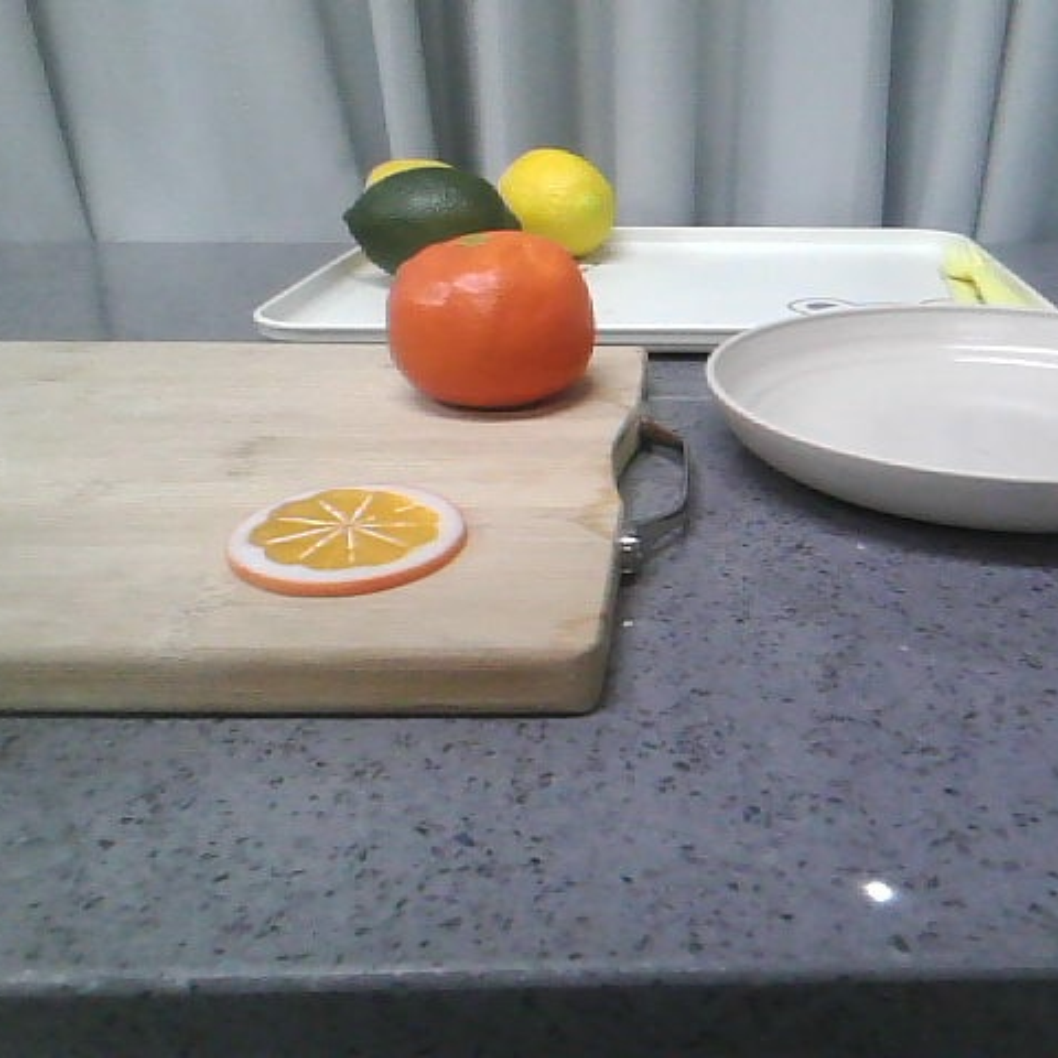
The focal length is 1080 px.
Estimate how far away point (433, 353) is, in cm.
35.0
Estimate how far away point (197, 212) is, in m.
0.76
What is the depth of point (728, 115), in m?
0.80
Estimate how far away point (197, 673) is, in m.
0.23
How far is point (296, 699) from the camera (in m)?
0.23
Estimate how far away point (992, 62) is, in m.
0.72
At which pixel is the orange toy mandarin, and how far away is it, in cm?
(481, 318), 34.3 cm
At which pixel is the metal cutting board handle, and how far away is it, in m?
(640, 433), 0.378 m
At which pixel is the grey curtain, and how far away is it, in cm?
(109, 122), 74.1 cm
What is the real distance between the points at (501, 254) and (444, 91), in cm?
54.6
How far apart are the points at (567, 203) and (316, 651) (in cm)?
46.9
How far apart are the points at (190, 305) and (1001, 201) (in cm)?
58.4
